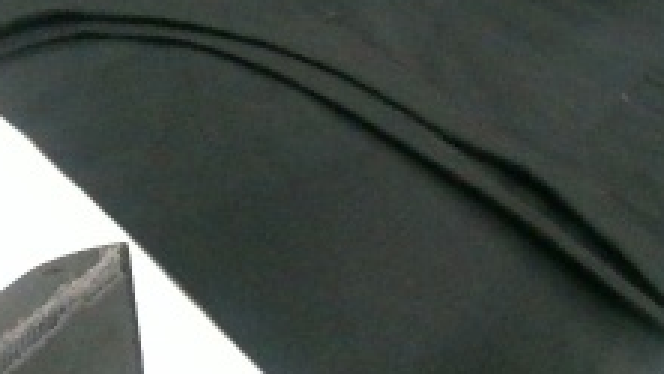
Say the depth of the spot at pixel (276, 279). Around 17.3 centimetres.
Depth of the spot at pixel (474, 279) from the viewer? Around 18.3 centimetres.
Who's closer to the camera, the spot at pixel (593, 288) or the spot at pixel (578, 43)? The spot at pixel (593, 288).
